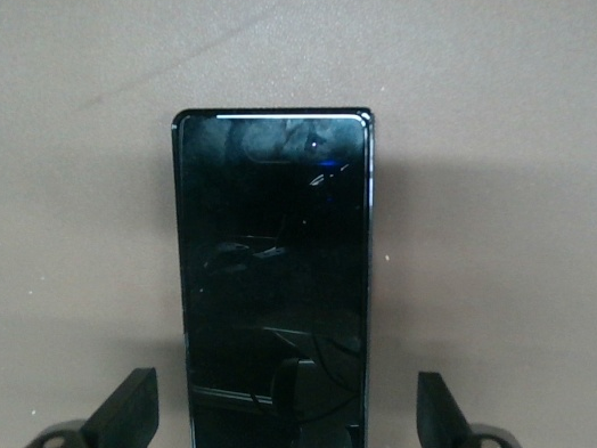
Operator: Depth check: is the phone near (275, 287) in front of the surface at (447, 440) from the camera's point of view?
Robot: no
